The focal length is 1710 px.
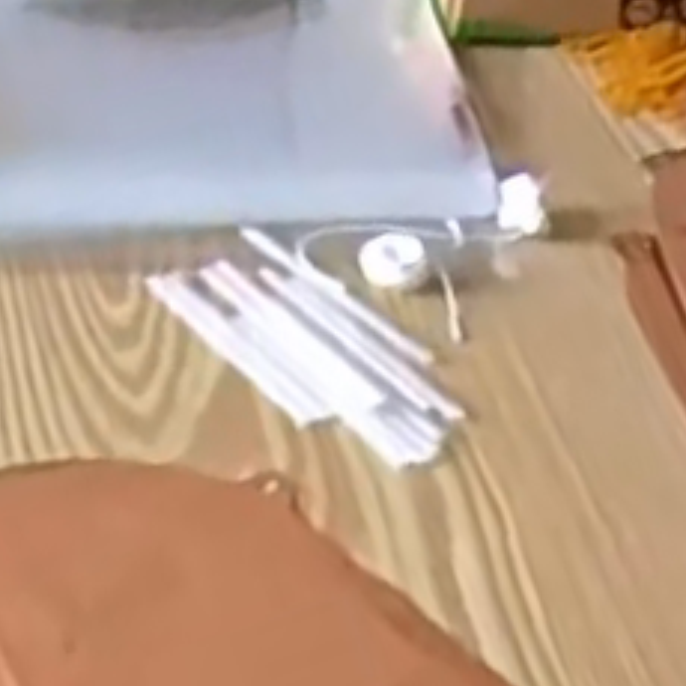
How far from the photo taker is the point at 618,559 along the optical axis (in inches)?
19.24

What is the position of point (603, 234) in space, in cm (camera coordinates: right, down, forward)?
(9.2, -3.8, 60.7)

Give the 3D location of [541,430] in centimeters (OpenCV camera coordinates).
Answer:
(6.1, 2.7, 52.7)

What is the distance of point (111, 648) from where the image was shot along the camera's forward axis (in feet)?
1.464

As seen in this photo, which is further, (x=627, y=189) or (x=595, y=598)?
(x=627, y=189)

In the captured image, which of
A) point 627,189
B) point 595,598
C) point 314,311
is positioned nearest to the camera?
point 595,598

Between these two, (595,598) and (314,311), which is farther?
(314,311)

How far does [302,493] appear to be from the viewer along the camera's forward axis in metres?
0.497

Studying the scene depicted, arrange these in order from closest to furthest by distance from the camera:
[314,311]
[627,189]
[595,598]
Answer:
[595,598] < [314,311] < [627,189]

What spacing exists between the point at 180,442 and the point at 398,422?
6.6 centimetres

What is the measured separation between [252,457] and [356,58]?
0.222 m

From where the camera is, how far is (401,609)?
1.527ft

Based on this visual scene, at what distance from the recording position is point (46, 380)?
526mm

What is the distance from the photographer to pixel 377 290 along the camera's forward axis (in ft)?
1.867

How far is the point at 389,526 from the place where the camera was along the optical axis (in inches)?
19.25

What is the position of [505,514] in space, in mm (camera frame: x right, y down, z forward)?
(47, 50, 496)

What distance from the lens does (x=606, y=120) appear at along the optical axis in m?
0.664

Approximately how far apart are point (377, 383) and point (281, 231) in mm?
78

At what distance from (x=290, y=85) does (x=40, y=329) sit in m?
0.164

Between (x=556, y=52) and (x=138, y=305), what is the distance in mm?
234

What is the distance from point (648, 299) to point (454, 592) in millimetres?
156

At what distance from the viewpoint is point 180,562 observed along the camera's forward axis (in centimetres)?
47.1

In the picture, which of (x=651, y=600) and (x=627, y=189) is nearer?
(x=651, y=600)
